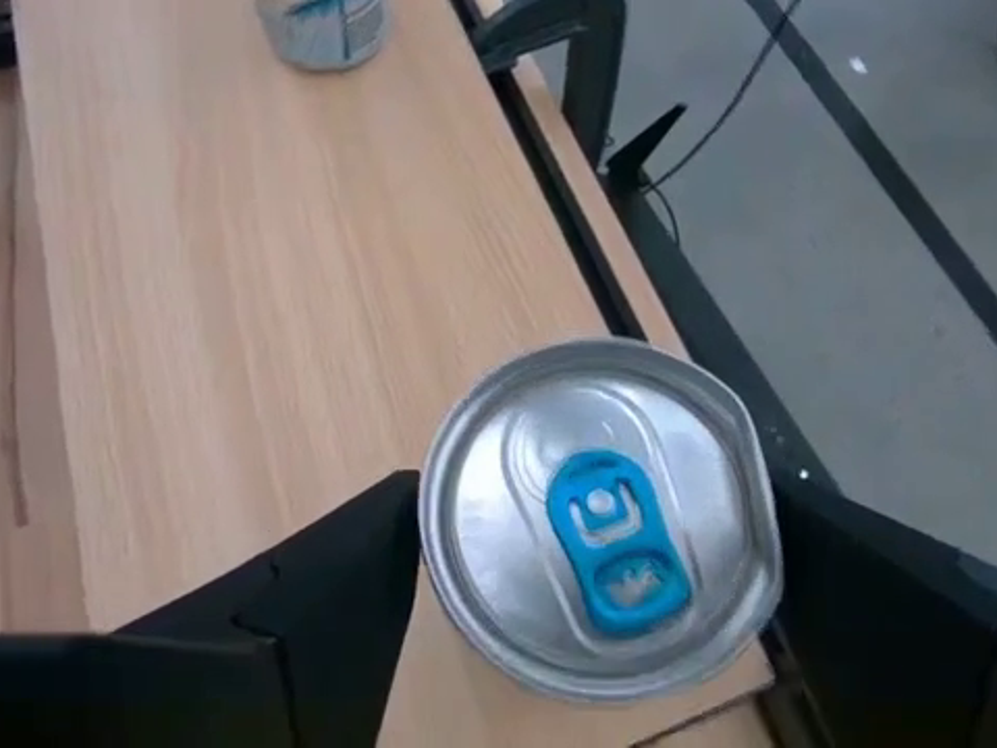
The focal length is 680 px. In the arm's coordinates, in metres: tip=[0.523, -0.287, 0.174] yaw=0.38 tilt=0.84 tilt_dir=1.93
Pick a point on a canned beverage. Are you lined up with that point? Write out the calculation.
Canned beverage: pixel (597, 543)
Going straight down, the gripper lands at: (599, 493)
Gap right in the image ≈ -0.001 m
Gap up in the image ≈ -0.011 m
Image right, in the arm's axes = (cos(yaw), sin(yaw)) = (cos(0.38), sin(0.38)) = (0.929, 0.371)
Image up, in the arm's axes = (-sin(yaw), cos(yaw)) = (-0.371, 0.929)
Move = gap right * image right + gap up * image up = -0.001 * (0.929, 0.371) + (-0.011) * (-0.371, 0.929) = (0.003, -0.011) m
Target = tip + move = (0.523, -0.287) + (0.003, -0.011) = (0.526, -0.298) m
Length of the move = sqrt(0.003^2 + (-0.011)^2) = 0.011 m
Lined up (within 0.02 m)? 0.011 < 0.02, so yes
